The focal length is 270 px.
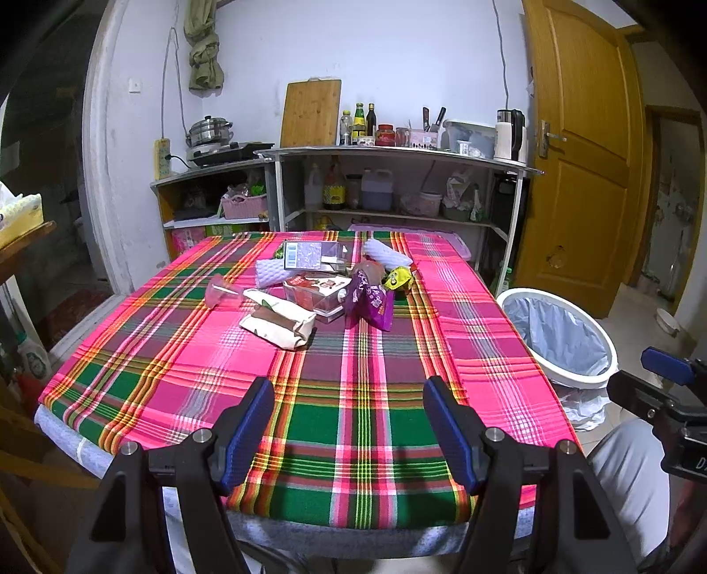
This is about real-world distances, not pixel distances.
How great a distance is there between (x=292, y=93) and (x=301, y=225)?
796mm

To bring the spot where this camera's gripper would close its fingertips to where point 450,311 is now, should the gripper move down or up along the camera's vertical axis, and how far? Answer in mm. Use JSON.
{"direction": "up", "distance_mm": 31}

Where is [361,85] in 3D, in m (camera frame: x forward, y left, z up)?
(1.096, -0.059, 1.204)

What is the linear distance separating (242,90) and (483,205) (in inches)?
61.91

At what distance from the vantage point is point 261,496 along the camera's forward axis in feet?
0.44

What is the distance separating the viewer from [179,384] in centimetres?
21.6

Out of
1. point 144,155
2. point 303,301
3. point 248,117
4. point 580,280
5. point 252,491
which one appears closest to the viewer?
point 252,491

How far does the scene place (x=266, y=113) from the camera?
122.9cm

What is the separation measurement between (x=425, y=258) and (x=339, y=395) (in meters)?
0.34

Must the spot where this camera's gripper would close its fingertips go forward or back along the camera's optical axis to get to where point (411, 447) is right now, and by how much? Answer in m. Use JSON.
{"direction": "forward", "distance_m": 0.043}

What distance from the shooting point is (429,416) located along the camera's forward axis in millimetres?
104

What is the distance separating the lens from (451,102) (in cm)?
106.5

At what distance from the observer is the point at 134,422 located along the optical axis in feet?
0.55

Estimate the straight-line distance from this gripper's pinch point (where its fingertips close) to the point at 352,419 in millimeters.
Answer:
83

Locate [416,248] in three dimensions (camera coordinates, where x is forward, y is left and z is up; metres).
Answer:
(0.519, -0.130, 0.120)

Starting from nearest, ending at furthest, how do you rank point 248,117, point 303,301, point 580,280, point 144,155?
point 303,301, point 144,155, point 580,280, point 248,117

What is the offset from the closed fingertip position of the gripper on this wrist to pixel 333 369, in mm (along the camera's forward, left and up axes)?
(114, 15, -21)

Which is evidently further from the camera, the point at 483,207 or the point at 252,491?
the point at 483,207

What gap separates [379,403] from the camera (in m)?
0.21

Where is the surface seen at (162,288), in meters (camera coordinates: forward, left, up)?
(0.381, 0.319, 0.034)

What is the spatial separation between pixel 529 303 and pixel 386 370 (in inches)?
14.43

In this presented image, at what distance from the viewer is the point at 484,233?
1371 mm

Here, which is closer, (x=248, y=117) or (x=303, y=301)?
(x=303, y=301)

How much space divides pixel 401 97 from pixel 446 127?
1.067ft

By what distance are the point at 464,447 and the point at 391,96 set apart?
5.172ft

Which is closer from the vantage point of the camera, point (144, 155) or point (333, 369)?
point (333, 369)

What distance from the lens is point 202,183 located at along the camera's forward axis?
118.5 cm
